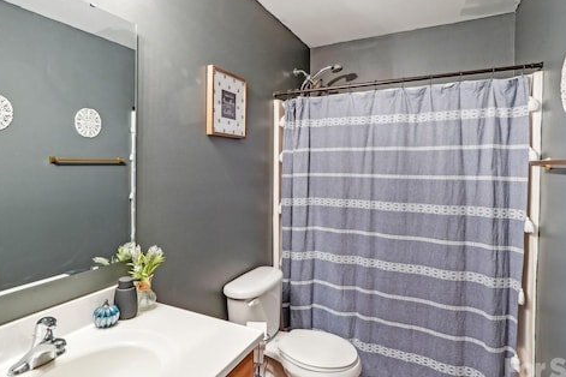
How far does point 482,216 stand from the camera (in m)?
1.93

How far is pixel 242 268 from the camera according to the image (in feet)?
6.61

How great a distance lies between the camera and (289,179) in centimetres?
234

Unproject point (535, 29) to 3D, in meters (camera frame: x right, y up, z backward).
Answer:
(1.34, 0.86, -1.90)

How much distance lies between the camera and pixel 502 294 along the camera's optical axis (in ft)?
6.26

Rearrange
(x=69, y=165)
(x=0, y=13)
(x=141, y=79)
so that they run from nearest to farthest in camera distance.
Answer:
(x=0, y=13)
(x=69, y=165)
(x=141, y=79)

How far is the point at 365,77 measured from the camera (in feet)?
9.15

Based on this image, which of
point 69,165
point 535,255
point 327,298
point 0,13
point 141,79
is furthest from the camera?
point 327,298

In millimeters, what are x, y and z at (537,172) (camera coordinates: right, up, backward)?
(1284, 91, -1844)

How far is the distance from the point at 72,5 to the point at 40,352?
1062mm

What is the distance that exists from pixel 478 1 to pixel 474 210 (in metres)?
1.38

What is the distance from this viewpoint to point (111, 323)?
3.45 ft

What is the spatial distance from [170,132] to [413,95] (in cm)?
148

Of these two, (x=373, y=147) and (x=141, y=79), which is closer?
(x=141, y=79)

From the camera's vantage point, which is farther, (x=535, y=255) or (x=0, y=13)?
(x=535, y=255)

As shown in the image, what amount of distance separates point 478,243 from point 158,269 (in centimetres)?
169

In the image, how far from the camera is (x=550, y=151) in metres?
1.67

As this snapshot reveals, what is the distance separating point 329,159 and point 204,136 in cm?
94

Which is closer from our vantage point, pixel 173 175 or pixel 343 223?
pixel 173 175

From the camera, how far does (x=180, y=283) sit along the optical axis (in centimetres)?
150

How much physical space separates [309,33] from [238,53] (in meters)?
0.97

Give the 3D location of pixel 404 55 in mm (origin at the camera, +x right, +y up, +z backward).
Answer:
(944, 1063, -2680)

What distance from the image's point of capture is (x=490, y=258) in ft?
6.25
